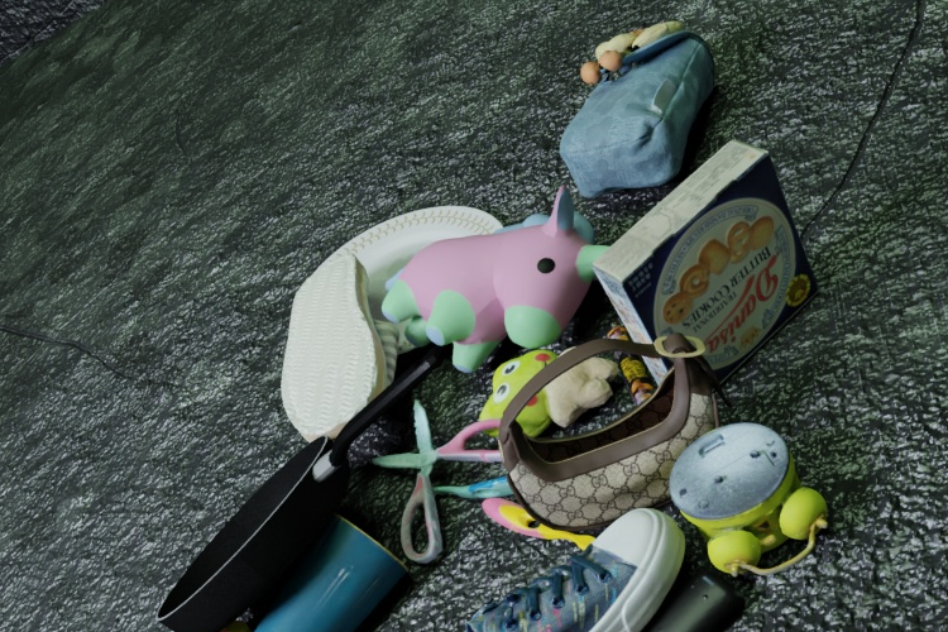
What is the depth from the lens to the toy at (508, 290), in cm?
104.6
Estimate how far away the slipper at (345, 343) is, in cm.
110.4
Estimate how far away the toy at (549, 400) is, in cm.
96.4
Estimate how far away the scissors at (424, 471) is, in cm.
96.9
